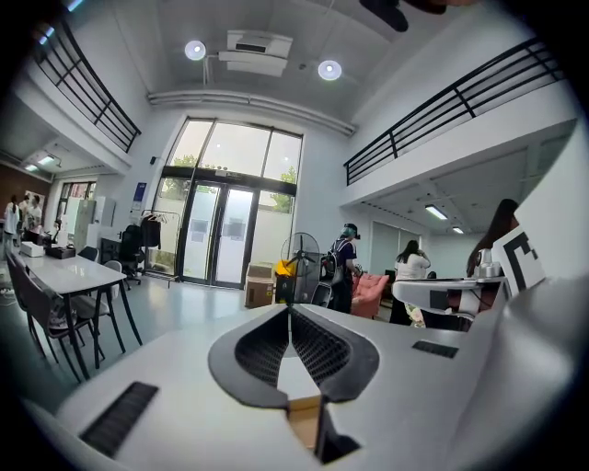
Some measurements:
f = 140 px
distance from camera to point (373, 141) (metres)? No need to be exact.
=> 2.59 metres
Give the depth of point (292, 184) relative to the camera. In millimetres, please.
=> 3498 millimetres
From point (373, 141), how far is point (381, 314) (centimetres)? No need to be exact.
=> 394 centimetres
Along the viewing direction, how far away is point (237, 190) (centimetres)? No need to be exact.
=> 319 centimetres
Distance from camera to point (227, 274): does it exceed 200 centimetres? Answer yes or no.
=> Yes
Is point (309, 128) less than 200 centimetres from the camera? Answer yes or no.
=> No
